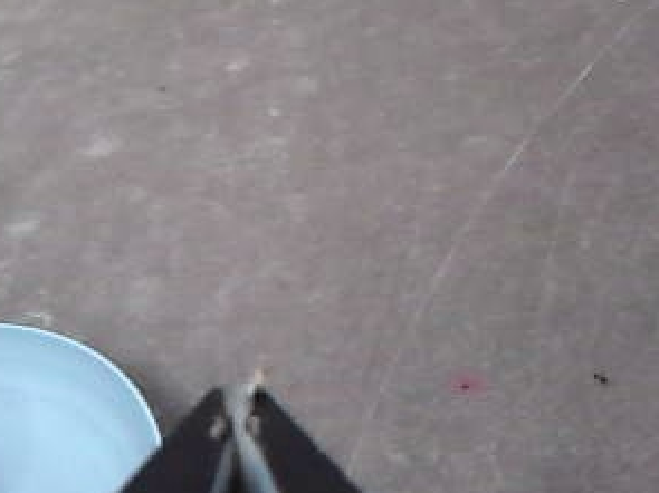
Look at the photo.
What depth does the camera see pixel x=293, y=7 at in cm? Digits only. Answer: 54.8
What distance separates pixel x=70, y=420 from the camera in cm? Digits only. Answer: 30.3
distance camera pixel x=378, y=248
(in cm) Digits only. Answer: 35.7
Which object has the greater depth, pixel x=41, y=398 or pixel x=325, y=141? Answer: pixel x=325, y=141
Which is further into the scene, pixel x=197, y=487 or pixel x=584, y=262? Answer: pixel x=584, y=262
